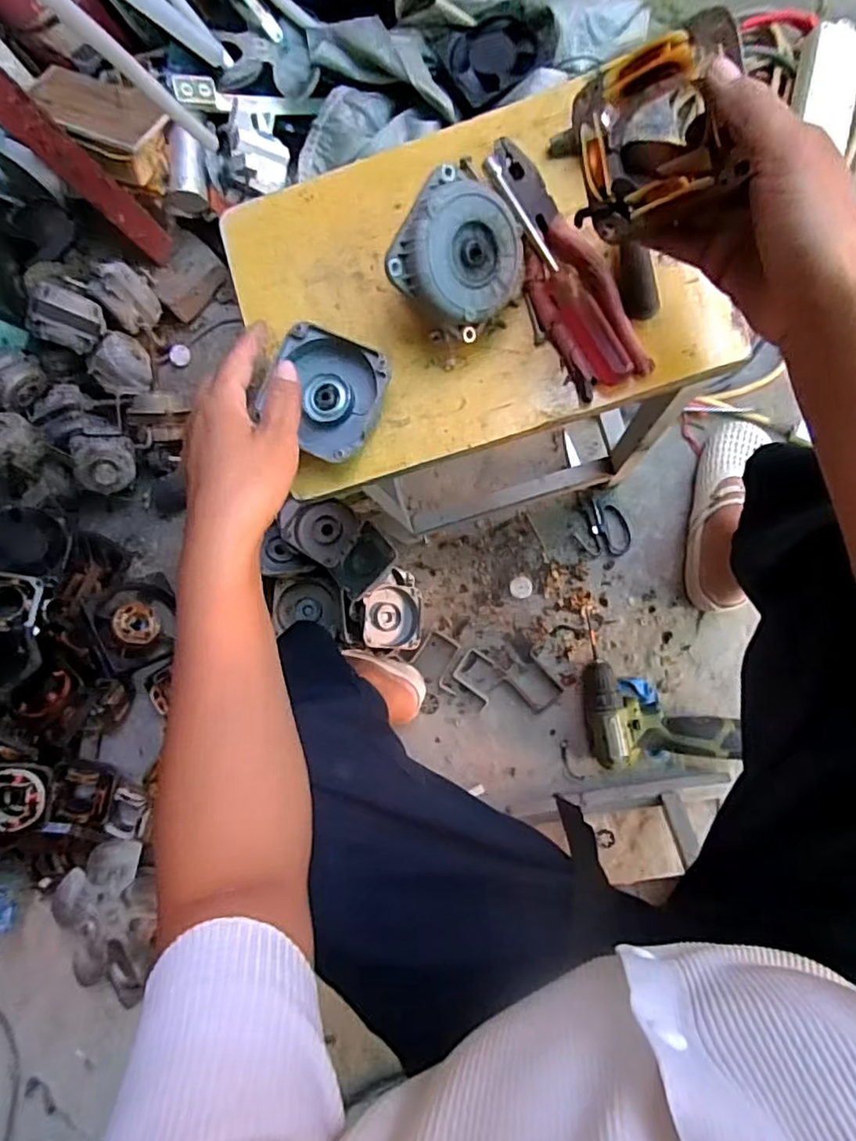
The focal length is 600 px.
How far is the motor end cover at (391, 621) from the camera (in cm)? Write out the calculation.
Edge pixels: (391, 584), (392, 651)
Actual size ≈ 8.8 cm
Apparent size = √((392 − 391)² + (651 − 584)²) = 67 px
Distance = focal length × actual size ÷ apparent size = 600 × 8.8 ÷ 67 = 78.8 cm
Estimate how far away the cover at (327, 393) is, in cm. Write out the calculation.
Edge pixels: (331, 333), (331, 464)
Actual size ≈ 9.2 cm
Apparent size = 464 − 333 = 131 px
Distance = focal length × actual size ÷ apparent size = 600 × 9.2 ÷ 131 = 42.1 cm
